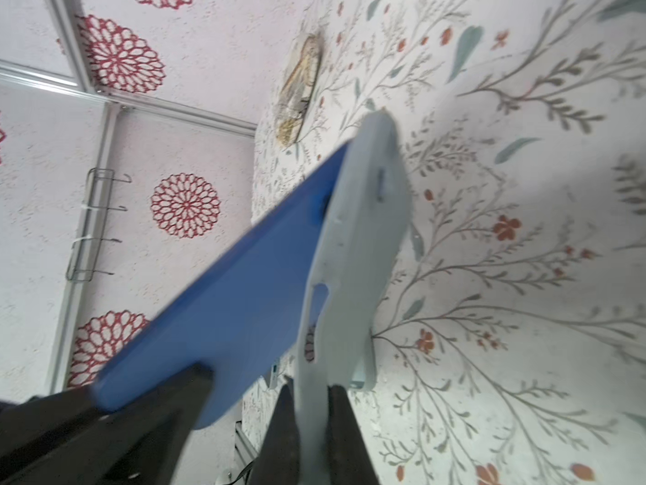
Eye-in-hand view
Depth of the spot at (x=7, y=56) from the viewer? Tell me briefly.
Roughly 656 mm from the viewpoint.
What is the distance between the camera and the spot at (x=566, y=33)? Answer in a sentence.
The spot at (x=566, y=33) sits about 143 mm away.
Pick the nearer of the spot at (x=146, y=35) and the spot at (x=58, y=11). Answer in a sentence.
The spot at (x=58, y=11) is closer.
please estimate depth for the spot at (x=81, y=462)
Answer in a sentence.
I'd say 108 mm.
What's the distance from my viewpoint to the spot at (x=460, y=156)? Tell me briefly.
Estimated at 195 mm.
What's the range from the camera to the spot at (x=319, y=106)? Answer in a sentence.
I'd say 425 mm.
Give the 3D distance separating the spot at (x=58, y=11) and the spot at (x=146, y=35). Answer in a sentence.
The distance is about 144 mm.
